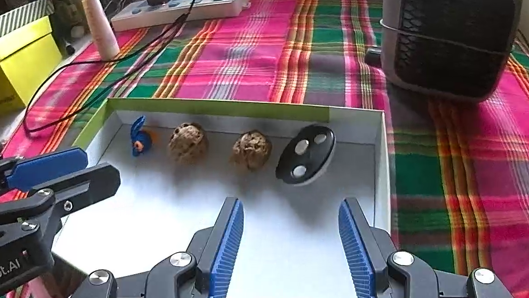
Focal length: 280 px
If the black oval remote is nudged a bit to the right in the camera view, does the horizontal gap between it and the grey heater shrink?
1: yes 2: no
1
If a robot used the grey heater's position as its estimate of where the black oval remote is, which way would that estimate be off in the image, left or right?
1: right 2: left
1
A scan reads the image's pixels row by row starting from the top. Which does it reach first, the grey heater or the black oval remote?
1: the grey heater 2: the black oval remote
1
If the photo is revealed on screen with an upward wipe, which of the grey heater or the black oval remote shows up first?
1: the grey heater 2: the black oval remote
2
